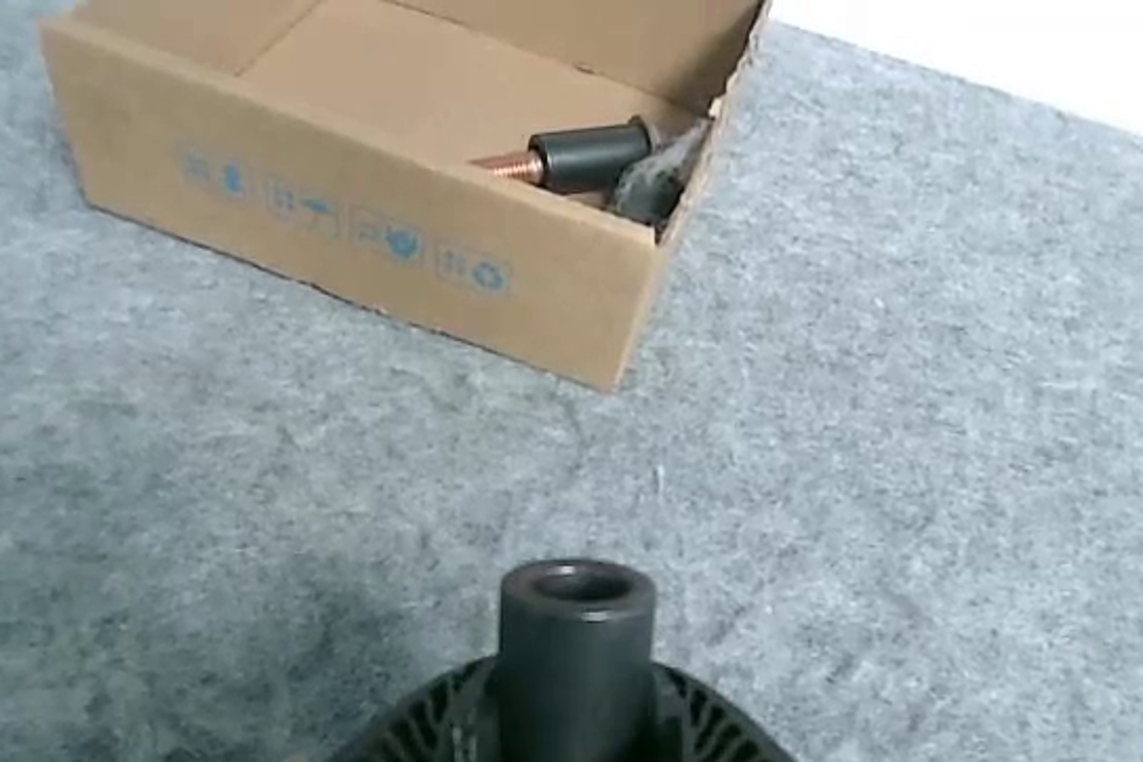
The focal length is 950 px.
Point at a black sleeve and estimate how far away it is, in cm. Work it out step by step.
Position in the image: (579, 634)
Opposite edges: (499, 716), (644, 723)
Size in the image = √((644 − 499)² + (723 − 716)²) = 145 px
Actual size ≈ 1.8 cm
Depth = focal length × actual size / size in the image = 950 × 1.8 / 145 = 11.8 cm
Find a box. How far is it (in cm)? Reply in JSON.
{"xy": [306, 171], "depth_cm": 22.3}
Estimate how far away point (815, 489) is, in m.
0.245
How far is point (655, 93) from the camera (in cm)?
33.9
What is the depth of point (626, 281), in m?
0.221
